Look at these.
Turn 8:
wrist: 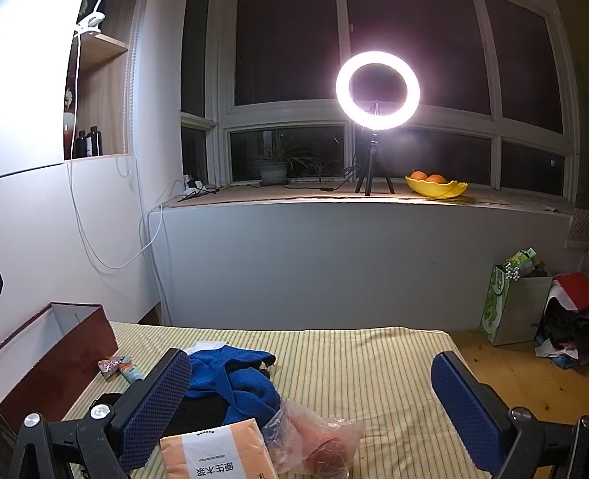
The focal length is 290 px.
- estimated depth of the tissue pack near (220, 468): 195 mm
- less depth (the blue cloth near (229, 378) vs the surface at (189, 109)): The blue cloth near (229, 378)
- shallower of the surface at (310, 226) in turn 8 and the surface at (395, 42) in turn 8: The surface at (310, 226) in turn 8
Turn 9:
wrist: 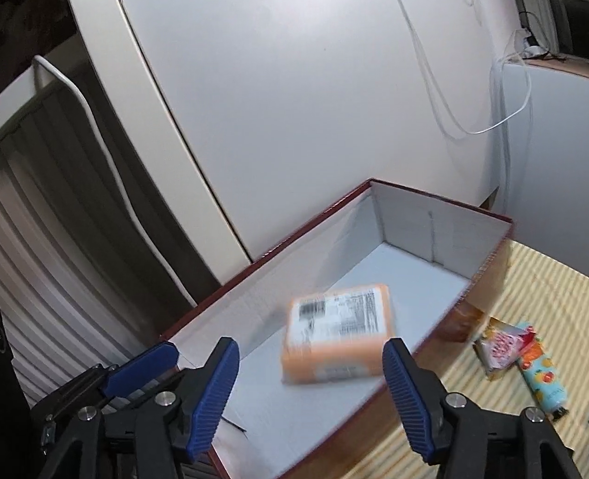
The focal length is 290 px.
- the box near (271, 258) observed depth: 290 mm
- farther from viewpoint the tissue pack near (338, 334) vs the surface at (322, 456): The tissue pack near (338, 334)
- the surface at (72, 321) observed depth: 312 mm
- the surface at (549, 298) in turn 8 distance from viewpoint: 601 mm
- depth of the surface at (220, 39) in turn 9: 198 mm
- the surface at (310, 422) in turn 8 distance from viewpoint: 258 mm
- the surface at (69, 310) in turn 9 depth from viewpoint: 305 mm
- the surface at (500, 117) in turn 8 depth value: 1239 mm
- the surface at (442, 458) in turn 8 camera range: 217 mm
